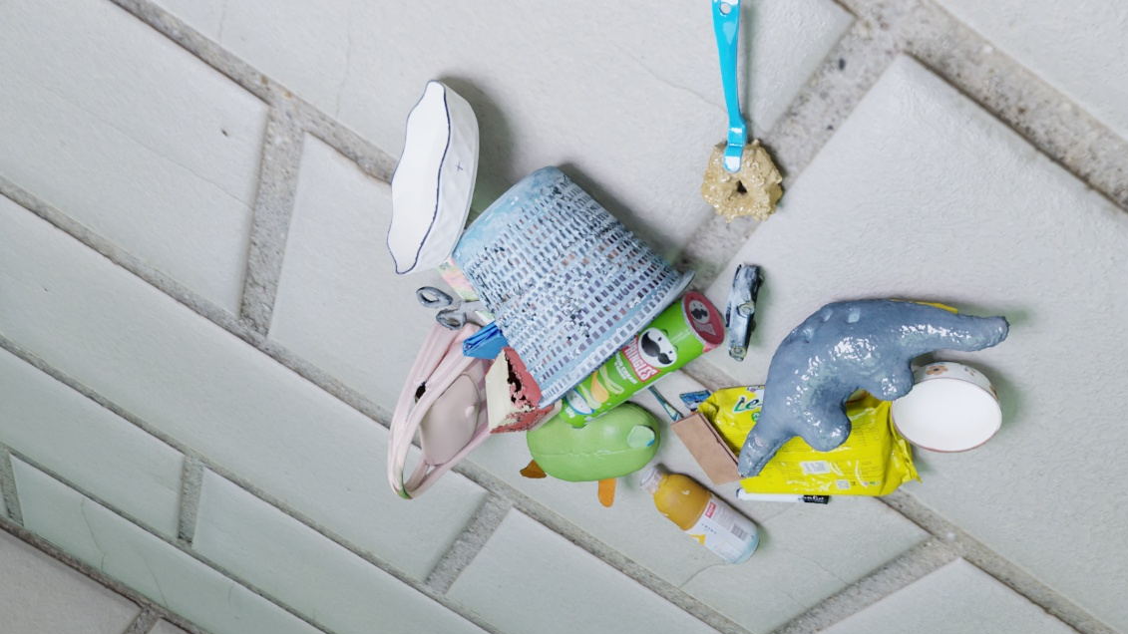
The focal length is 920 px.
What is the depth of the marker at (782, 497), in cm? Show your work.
Edges: (736, 493), (828, 502)
True size across the line of sight ≈ 12.8 cm
Apparent size = sqrt((828 - 736)^2 + (502 - 493)^2) = 92 px
Distance from the camera = focal length * true size / apparent size = 920 * 12.8 / 92 = 128.0 cm
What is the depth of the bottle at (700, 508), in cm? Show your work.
Edges: (642, 473), (754, 552)
True size across the line of sight ≈ 19.6 cm
Apparent size = sqrt((754 - 642)^2 + (552 - 473)^2) = 137 px
Distance from the camera = focal length * true size / apparent size = 920 * 19.6 / 137 = 131.6 cm
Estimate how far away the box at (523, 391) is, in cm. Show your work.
Edges: (511, 347), (511, 432)
True size across the line of sight ≈ 10.6 cm
Apparent size = 432 - 347 = 85 px
Distance from the camera = focal length * true size / apparent size = 920 * 10.6 / 85 = 114.7 cm
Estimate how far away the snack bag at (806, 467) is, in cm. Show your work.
Edges: (698, 406), (919, 477)
True size across the line of sight ≈ 28.5 cm
Apparent size = sqrt((919 - 698)^2 + (477 - 406)^2) = 232 px
Distance from the camera = focal length * true size / apparent size = 920 * 28.5 / 232 = 113.0 cm
